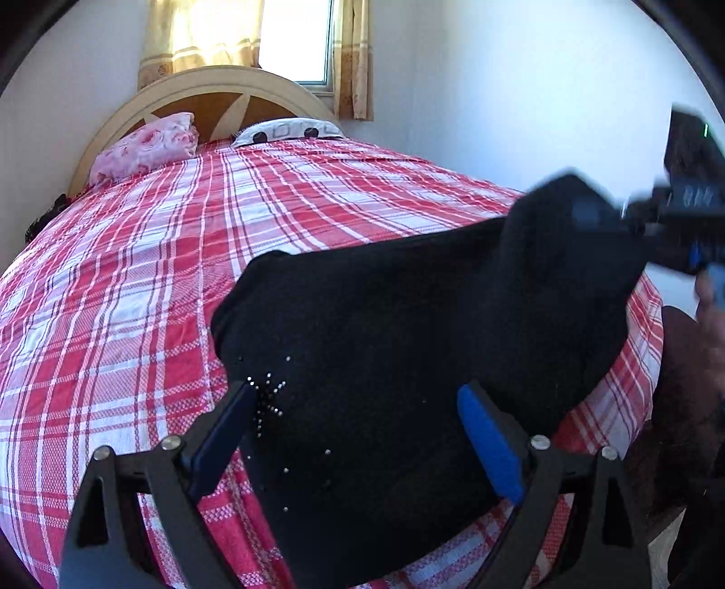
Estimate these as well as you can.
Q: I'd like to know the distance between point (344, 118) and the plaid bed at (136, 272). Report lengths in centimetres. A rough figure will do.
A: 180 centimetres
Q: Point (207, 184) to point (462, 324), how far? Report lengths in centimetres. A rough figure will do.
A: 65 centimetres
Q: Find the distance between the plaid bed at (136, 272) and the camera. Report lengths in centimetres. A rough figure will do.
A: 25 centimetres
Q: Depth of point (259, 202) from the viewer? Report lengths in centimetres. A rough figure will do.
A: 42 centimetres
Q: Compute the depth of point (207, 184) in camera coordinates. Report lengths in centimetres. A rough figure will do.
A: 54 centimetres
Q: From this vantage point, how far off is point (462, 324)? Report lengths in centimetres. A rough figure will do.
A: 12 centimetres
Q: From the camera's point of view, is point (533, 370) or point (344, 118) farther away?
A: point (344, 118)
